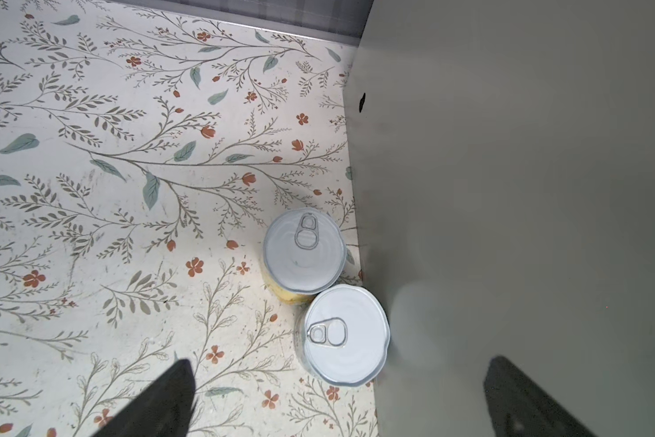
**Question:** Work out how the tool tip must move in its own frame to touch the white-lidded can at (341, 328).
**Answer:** right: 0.3 cm / down: 11.1 cm / forward: 11.8 cm

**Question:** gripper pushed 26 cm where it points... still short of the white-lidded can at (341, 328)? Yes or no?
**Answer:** no

